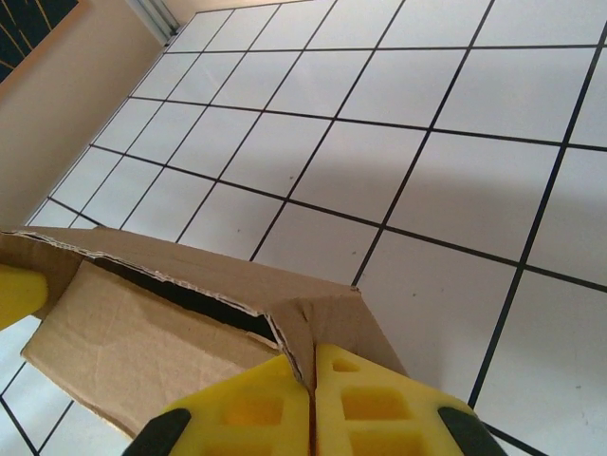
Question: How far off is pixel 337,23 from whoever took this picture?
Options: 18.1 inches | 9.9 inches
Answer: 18.1 inches

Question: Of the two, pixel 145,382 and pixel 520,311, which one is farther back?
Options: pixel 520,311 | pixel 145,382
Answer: pixel 520,311

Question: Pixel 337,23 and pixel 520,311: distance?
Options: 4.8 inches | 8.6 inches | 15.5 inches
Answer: 15.5 inches

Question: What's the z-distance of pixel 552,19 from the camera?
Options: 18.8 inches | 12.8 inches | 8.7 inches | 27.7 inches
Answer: 12.8 inches

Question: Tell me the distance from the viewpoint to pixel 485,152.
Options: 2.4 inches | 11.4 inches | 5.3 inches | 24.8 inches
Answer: 11.4 inches

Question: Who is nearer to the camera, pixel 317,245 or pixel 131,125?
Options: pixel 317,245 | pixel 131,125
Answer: pixel 317,245

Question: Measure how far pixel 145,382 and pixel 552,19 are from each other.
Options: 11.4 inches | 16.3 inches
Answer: 16.3 inches

